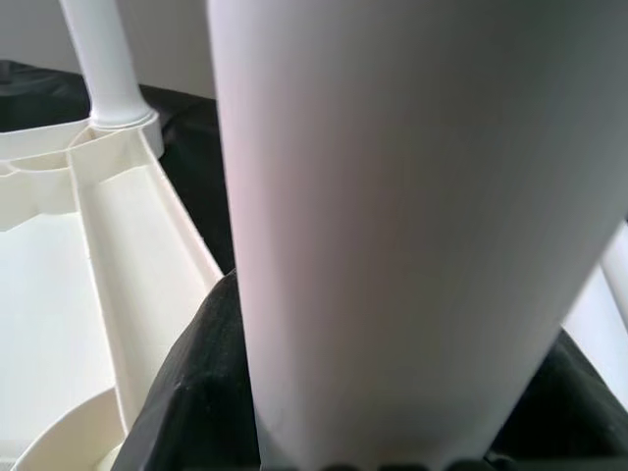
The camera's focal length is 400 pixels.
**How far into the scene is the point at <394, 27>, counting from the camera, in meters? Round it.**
Somewhere near 0.04 m.

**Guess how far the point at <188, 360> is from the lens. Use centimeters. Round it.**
Maybe 6 cm.

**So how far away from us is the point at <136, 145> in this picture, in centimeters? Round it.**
34 cm or so.

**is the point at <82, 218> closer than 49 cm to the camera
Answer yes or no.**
Yes.

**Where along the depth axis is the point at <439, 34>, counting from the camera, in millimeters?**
The camera is 39 mm from the point at <439, 34>.

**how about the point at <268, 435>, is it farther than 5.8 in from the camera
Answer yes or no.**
No.

